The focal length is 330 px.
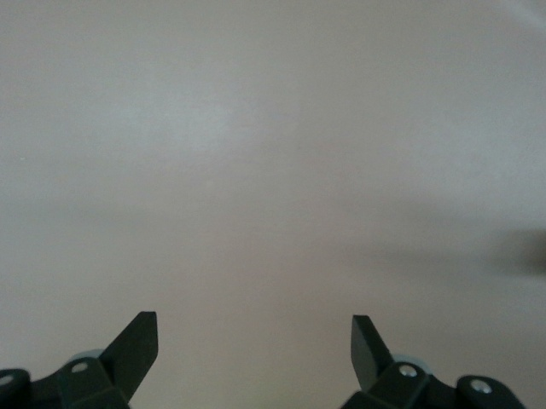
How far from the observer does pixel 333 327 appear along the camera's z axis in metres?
0.603

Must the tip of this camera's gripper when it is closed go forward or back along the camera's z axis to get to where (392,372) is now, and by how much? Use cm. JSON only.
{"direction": "back", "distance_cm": 5.9}

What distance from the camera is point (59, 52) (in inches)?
22.35

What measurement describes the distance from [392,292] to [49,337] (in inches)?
26.52

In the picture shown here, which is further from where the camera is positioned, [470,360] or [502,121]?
[470,360]

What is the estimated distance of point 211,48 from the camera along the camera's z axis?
545 millimetres

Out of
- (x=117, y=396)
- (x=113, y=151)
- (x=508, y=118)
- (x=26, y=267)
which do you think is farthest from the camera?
(x=26, y=267)

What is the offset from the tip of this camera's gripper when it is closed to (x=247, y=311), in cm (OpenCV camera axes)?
(-4.1, 12.9, 44.8)

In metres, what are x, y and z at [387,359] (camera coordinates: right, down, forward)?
(0.040, 0.054, 0.116)

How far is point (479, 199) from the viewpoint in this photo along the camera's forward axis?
548 mm

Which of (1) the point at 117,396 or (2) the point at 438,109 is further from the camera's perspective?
(2) the point at 438,109

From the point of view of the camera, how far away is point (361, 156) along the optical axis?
0.552 m

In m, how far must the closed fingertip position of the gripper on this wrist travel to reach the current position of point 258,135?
0.439

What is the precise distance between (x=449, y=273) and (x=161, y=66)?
60.8cm

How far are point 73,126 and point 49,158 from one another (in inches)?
3.05

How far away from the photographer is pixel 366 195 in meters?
0.562

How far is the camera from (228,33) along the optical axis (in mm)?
540

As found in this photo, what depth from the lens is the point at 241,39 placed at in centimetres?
53.9

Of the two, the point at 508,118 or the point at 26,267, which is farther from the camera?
the point at 26,267

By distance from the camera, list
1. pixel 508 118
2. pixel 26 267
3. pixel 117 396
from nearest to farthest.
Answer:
1. pixel 117 396
2. pixel 508 118
3. pixel 26 267

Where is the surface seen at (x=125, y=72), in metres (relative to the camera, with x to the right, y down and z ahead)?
(-0.257, -0.234, 0.563)

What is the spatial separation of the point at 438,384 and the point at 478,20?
1.934ft

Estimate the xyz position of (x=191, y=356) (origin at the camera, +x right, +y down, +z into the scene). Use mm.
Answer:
(-163, 288, 636)

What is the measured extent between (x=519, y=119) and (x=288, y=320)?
20.16 inches

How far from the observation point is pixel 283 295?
0.601 m

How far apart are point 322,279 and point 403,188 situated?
212mm

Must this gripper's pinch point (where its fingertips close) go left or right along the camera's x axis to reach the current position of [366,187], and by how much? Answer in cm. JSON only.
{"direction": "right", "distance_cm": 16.4}
